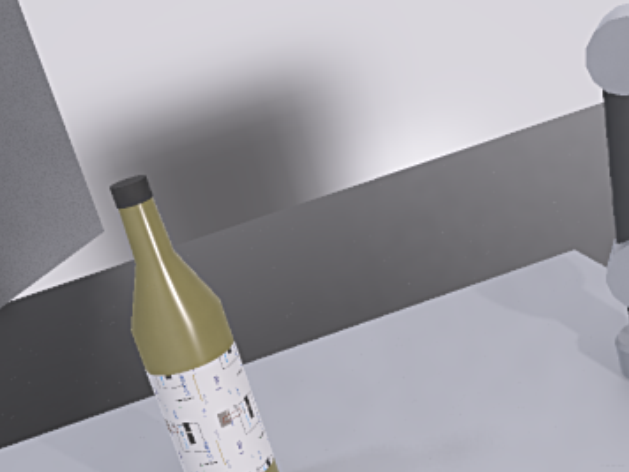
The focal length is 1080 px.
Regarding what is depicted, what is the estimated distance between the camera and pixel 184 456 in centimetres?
88.0

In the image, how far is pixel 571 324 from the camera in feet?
3.580

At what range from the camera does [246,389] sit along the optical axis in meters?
0.882

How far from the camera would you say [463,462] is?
88.9 centimetres

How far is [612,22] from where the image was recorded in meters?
0.833

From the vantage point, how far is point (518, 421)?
3.046 ft

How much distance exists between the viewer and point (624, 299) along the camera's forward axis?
905mm

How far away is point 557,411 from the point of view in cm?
92.6
